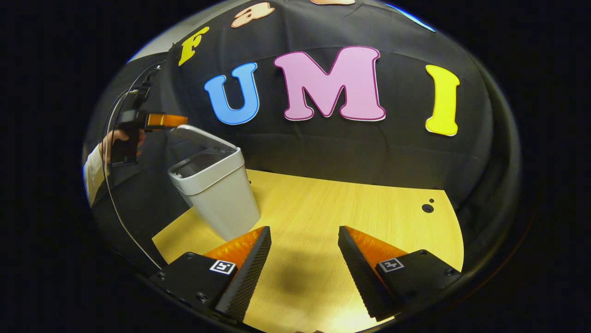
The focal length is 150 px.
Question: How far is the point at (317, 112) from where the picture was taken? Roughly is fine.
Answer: 46 centimetres from the camera.

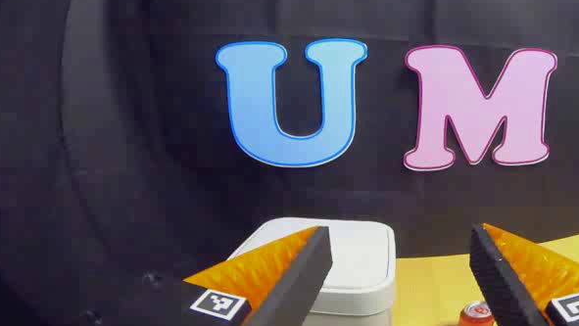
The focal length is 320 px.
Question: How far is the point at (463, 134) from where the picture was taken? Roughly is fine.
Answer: 60 centimetres from the camera.

